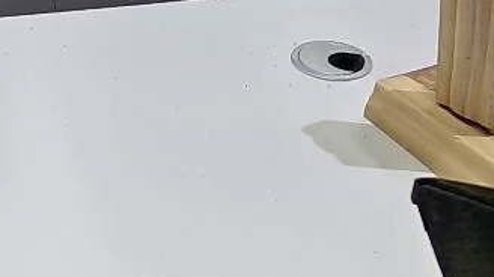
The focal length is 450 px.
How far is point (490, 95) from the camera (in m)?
0.24
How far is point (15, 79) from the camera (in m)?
0.35
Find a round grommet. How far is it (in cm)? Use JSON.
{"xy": [321, 59], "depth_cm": 37.8}
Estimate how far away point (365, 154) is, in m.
0.28
